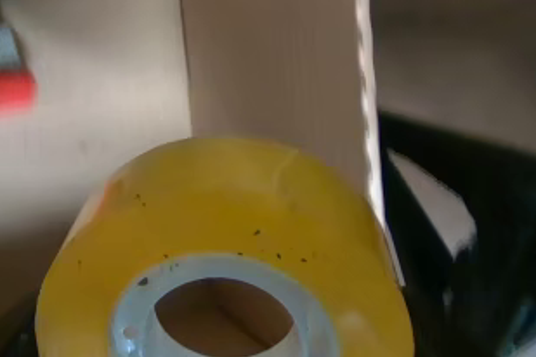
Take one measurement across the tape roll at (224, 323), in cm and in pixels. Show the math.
Physical size ≈ 4.7 cm
Opposite edges: (44, 284), (398, 284)
Apparent size = 398 − 44 = 354 px
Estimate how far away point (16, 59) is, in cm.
17.2
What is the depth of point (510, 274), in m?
0.112
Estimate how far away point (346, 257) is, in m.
0.073
